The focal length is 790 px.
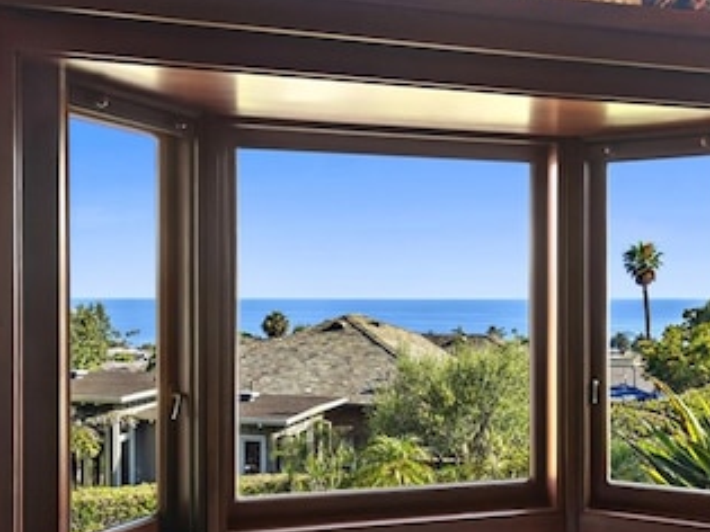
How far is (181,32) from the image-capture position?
1.66m

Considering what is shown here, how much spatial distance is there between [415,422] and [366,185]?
703 millimetres

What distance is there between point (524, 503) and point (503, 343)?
48cm

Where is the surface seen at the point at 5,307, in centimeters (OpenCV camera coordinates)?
(-69, 8, 158)

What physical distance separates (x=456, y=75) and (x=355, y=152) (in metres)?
0.50

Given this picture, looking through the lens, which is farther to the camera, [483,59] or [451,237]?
[451,237]

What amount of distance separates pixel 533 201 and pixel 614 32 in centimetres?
63

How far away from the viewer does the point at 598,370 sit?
2.34 meters

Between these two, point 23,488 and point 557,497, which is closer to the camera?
point 23,488

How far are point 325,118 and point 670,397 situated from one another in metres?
1.29

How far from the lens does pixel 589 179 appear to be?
92.1 inches

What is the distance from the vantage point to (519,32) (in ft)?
5.90

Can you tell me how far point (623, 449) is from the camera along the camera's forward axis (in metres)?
2.33

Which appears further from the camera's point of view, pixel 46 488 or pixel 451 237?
pixel 451 237

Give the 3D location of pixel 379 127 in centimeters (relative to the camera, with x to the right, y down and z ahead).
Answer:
(7, -39, 224)

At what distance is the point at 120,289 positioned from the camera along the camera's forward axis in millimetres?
1940

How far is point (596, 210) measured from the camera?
2.34 meters

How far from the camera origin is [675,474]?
2.29 meters

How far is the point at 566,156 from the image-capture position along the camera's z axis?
7.68 feet

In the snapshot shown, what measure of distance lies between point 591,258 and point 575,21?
2.55 feet

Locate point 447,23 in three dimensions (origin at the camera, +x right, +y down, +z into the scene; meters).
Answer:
(0.20, -0.53, 1.75)
